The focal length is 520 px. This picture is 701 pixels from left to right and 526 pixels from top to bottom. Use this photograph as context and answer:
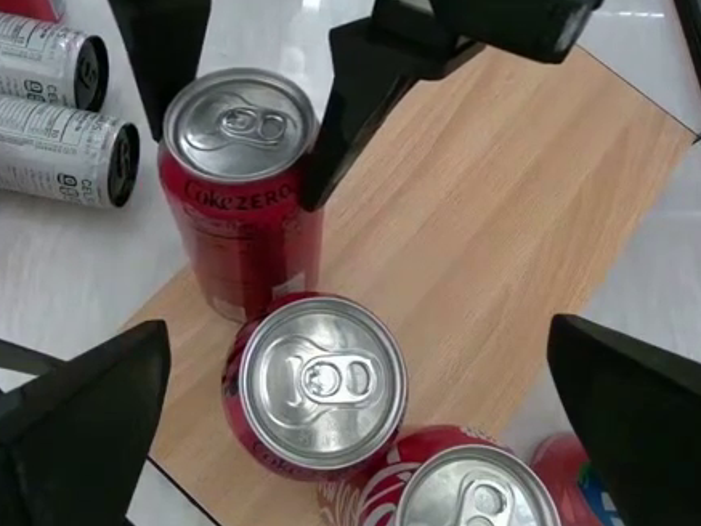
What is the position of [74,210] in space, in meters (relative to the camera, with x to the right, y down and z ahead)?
(-0.183, -0.035, 0.331)

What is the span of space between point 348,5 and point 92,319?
31.7cm

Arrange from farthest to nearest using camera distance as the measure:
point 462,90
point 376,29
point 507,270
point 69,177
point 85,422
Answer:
point 462,90 → point 507,270 → point 69,177 → point 376,29 → point 85,422

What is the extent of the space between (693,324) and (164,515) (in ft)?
1.27

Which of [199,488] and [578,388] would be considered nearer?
[578,388]

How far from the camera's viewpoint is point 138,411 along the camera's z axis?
3.34 inches

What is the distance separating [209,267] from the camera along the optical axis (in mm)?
217

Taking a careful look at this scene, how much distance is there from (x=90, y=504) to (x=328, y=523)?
0.20m

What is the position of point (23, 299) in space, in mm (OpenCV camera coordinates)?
(-204, 23, 308)

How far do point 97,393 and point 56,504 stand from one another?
1.5 cm

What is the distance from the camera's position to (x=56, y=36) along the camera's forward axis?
0.31 metres

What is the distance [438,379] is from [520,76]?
0.23 m

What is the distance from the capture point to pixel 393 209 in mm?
329

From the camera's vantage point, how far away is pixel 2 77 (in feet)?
0.99

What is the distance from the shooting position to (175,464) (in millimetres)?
258

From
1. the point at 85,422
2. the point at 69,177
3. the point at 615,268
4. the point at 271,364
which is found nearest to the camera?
the point at 85,422

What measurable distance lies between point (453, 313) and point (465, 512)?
162mm

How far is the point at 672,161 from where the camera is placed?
385mm

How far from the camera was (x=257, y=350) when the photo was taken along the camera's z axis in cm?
16.8

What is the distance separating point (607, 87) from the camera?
0.39 meters

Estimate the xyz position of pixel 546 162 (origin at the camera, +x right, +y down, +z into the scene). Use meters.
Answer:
(0.131, -0.068, 0.363)

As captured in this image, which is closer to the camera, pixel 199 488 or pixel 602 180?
pixel 199 488
